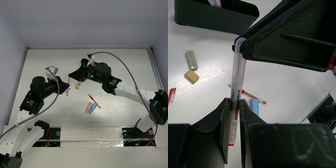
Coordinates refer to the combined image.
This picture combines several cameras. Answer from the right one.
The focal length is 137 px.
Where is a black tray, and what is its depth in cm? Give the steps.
Pixel: (215, 19)
Edge pixels: (174, 17), (258, 17)
Size in pixels = 258 - 174 = 84 px
Actual size: about 24.0 cm
Depth = focal length * actual size / size in pixels = 137 * 24.0 / 84 = 39.1 cm
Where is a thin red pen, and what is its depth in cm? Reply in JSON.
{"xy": [254, 97], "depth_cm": 43.7}
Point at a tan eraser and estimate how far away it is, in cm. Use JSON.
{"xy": [192, 76], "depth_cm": 36.1}
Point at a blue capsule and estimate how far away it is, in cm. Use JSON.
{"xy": [254, 106], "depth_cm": 41.6}
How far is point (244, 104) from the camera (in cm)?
12.0
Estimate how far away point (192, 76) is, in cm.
36.1
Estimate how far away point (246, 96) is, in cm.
42.7
